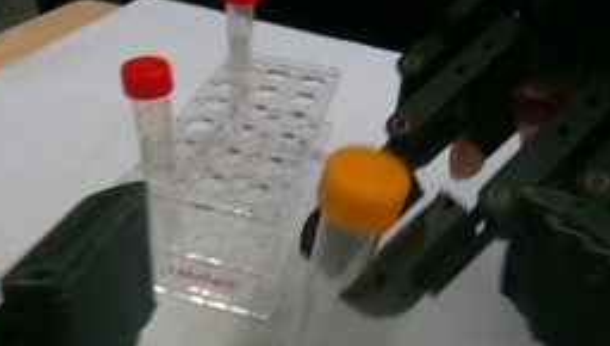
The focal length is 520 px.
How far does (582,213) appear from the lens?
3.31 inches

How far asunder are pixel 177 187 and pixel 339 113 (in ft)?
0.766

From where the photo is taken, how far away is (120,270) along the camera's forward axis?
0.085 meters

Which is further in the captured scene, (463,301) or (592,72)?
(463,301)

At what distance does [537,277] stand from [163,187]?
0.599ft

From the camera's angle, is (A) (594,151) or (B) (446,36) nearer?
(A) (594,151)

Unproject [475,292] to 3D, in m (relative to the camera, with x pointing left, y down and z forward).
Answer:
(-0.098, 0.069, 0.300)

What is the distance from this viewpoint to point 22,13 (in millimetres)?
2020

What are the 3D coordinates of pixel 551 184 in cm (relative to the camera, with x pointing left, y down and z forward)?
(-6.1, 0.3, 13.1)

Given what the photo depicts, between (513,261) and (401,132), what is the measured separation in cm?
6.7

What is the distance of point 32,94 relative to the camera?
427mm

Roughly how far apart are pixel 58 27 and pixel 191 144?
406 mm

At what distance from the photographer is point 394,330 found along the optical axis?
0.893ft

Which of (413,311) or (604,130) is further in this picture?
(413,311)

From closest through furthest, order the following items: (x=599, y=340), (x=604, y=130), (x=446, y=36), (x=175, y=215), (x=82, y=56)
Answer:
(x=599, y=340)
(x=604, y=130)
(x=446, y=36)
(x=175, y=215)
(x=82, y=56)

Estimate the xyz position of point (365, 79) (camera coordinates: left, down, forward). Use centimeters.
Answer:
(-5.7, -8.7, 49.7)

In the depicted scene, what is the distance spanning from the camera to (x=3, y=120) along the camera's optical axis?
39.2 centimetres

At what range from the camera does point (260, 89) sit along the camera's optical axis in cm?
32.6

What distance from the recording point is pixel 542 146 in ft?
0.435

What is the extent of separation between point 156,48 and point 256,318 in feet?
1.111

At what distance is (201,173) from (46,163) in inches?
6.63

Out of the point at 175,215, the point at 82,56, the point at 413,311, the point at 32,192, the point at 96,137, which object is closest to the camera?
the point at 175,215

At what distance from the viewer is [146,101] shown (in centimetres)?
21.2
